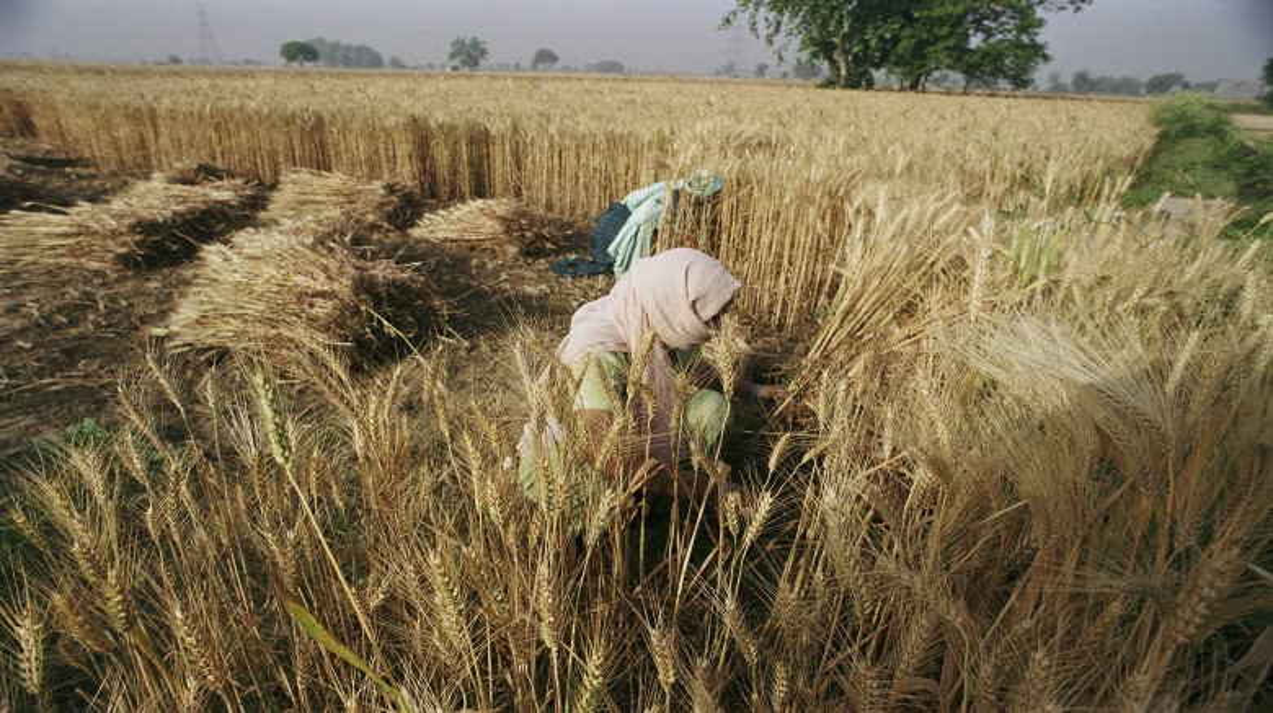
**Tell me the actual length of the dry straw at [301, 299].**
4.0ft

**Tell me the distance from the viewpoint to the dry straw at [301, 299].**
10.2ft

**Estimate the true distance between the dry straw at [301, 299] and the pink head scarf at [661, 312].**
6.2ft

